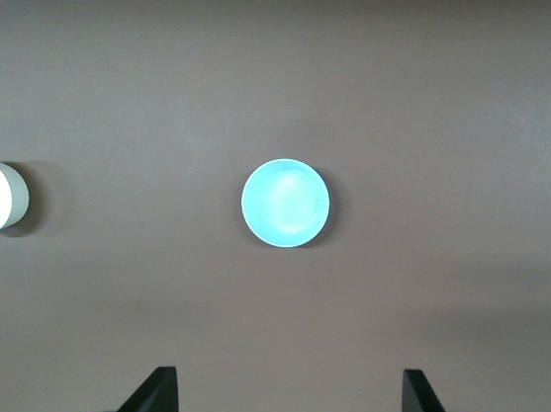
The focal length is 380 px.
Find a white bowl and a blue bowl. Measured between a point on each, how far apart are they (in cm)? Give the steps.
White bowl: pixel (12, 197), depth ≈ 56.8 cm
Blue bowl: pixel (284, 203), depth ≈ 55.2 cm
Offset across the image ≈ 41.0 cm
Depth offset = 56.8 − 55.2 = 1.6 cm
Straight-line distance = √(offset across the image² + depth offset²) = √(41.0² + 1.6²) = 41.0 cm
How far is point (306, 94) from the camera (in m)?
0.539
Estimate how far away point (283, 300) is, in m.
0.585
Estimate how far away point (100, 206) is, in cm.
59.0
